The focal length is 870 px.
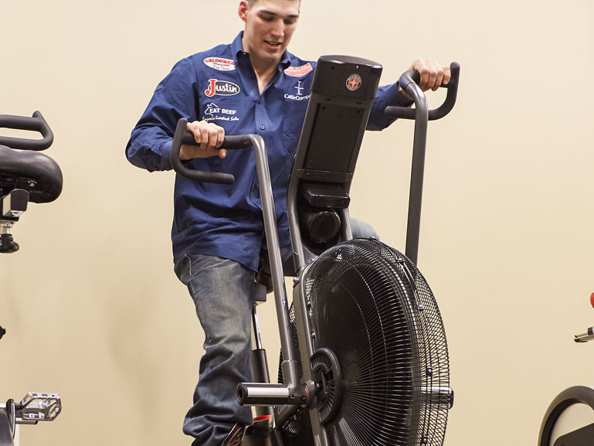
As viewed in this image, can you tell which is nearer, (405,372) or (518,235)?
(405,372)

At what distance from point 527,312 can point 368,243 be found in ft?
6.50

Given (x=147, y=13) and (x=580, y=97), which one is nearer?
(x=147, y=13)

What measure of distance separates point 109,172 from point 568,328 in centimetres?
200

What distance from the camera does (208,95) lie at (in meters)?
2.61

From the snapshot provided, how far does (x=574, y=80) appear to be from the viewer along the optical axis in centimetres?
387

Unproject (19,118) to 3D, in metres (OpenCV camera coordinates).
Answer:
(-0.75, -0.28, 2.37)

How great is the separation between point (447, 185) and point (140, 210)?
1274mm

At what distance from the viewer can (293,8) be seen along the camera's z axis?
8.48 feet

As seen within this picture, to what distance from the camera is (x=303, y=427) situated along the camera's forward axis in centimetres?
197

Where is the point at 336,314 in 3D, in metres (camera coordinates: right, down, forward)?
(0.09, 0.20, 1.89)

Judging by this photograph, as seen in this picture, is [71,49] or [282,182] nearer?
[282,182]

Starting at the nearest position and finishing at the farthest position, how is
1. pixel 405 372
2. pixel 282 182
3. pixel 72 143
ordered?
pixel 405 372
pixel 282 182
pixel 72 143

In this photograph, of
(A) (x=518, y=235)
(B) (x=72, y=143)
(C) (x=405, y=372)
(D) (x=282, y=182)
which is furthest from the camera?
(A) (x=518, y=235)

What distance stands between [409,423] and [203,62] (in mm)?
1418

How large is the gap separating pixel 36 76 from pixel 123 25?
38 centimetres

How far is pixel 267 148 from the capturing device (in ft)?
8.46

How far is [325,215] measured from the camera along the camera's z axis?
6.86 feet

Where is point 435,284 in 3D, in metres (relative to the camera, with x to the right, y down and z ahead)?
(0.56, 0.25, 3.51)

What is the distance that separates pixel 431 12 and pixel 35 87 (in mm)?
1649

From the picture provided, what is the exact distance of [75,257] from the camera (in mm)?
3065

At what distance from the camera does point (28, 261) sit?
3.01 metres

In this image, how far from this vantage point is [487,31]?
3753mm
